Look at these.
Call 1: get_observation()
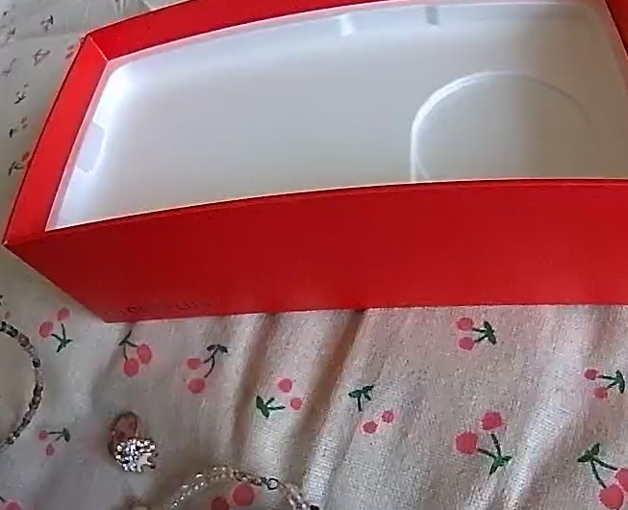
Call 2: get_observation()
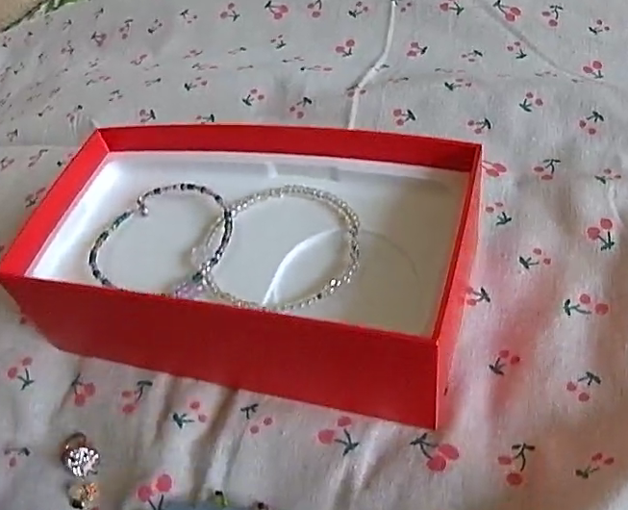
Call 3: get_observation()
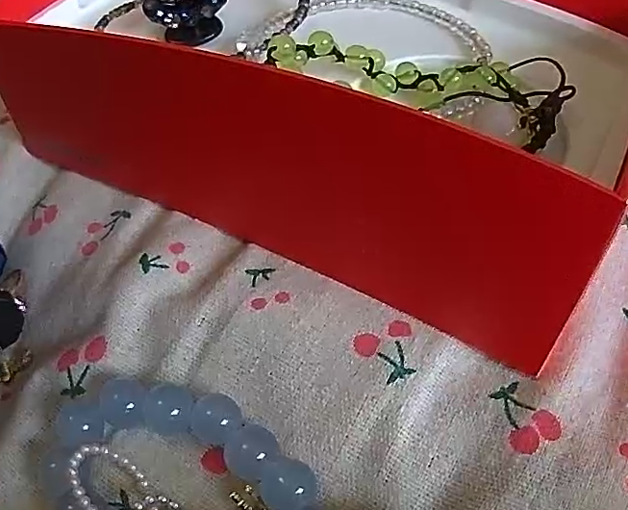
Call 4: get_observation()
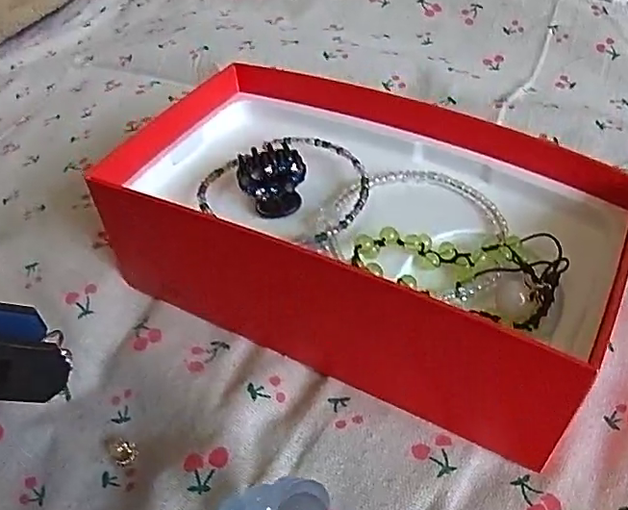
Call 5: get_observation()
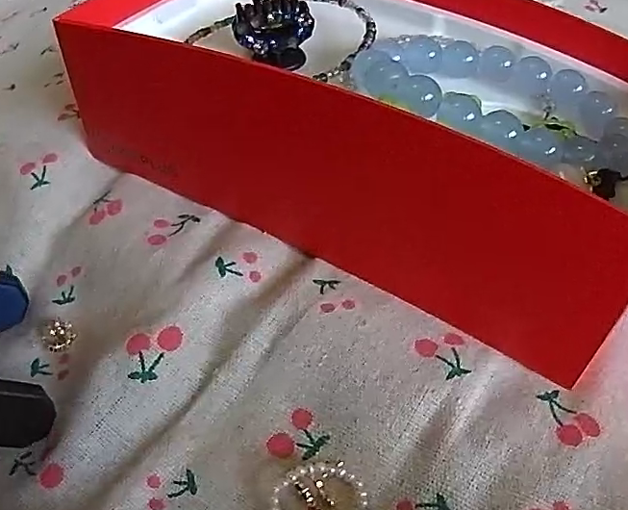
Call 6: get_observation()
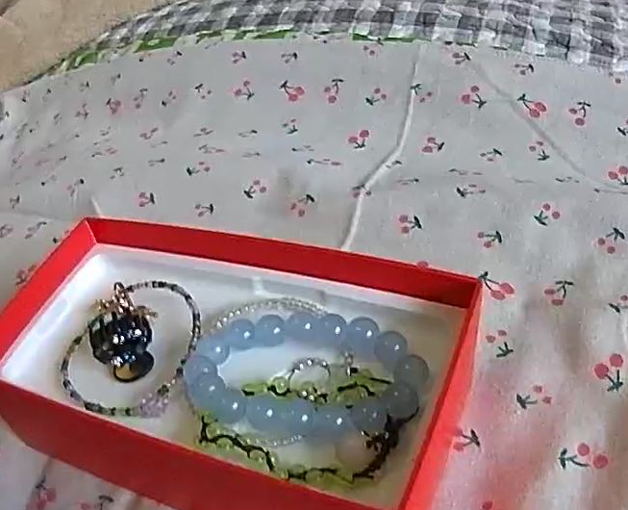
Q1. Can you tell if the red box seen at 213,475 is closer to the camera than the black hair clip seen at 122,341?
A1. yes

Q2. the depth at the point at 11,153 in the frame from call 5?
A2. In camera coordinates, the point at 11,153 in the frame from call 5 has a depth of 20.2 cm.

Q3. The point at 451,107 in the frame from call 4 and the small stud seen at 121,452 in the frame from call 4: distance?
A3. As the crow flies, the point at 451,107 in the frame from call 4 to the small stud seen at 121,452 in the frame from call 4 is 22.9 cm.

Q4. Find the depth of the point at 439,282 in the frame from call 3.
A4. The camera is separated from the point at 439,282 in the frame from call 3 by 12.1 cm.

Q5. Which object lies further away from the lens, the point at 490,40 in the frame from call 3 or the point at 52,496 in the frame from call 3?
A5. Of the pair the point at 490,40 in the frame from call 3 and the point at 52,496 in the frame from call 3, the one farther out is the point at 490,40 in the frame from call 3.

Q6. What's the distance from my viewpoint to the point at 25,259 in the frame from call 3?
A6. From the lens, the point at 25,259 in the frame from call 3 is about 15.8 cm away.

